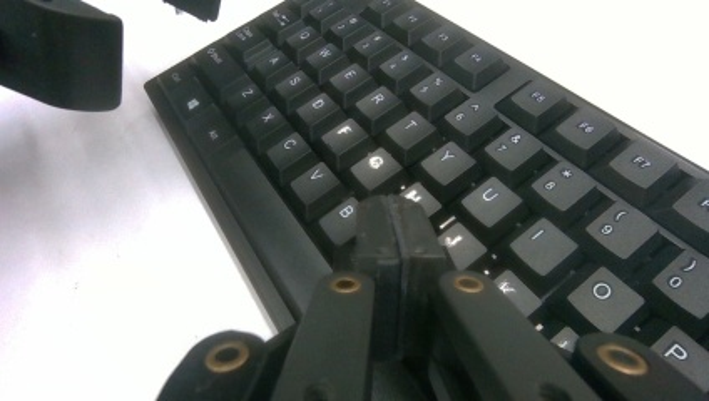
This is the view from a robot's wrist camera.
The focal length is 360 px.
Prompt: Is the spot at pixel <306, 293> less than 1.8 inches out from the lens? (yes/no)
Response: no

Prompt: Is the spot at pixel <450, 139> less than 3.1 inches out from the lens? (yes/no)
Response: no

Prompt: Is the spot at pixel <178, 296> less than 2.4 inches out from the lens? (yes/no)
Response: no

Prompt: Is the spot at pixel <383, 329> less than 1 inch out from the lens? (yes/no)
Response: no

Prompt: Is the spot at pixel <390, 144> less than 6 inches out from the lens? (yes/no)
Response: yes

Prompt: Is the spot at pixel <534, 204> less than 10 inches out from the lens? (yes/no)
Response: yes

